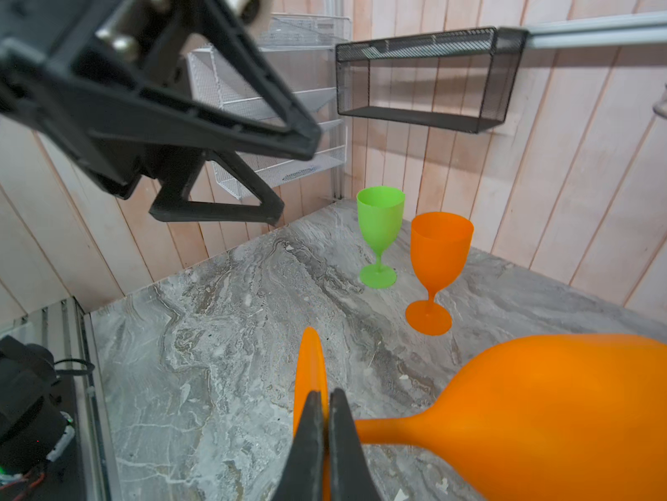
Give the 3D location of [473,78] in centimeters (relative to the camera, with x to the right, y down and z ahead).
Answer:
(28.0, -32.4, 56.6)

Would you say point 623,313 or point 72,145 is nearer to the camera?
point 72,145

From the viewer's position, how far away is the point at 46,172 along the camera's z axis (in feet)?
1.535

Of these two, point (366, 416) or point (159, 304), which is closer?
point (366, 416)

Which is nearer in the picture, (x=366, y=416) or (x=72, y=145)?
(x=72, y=145)

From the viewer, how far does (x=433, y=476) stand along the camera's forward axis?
0.307 meters

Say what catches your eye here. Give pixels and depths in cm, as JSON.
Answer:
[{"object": "desk", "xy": [225, 347], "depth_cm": 44.7}, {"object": "orange goblet", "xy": [440, 256], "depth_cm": 37.8}, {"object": "green goblet", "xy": [380, 225], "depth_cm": 47.4}]

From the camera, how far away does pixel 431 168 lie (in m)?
0.698

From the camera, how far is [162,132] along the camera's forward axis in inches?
3.58

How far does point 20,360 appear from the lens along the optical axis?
10.60 inches

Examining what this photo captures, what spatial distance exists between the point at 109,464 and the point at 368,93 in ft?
2.599

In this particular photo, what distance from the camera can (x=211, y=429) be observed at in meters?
0.349

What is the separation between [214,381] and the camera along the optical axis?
0.402m

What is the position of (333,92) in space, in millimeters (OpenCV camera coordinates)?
(-2, -346, 646)

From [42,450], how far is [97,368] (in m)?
0.145

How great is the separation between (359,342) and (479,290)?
10.15 inches

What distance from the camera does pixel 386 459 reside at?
32.1 cm

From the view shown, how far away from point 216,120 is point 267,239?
62.9 cm
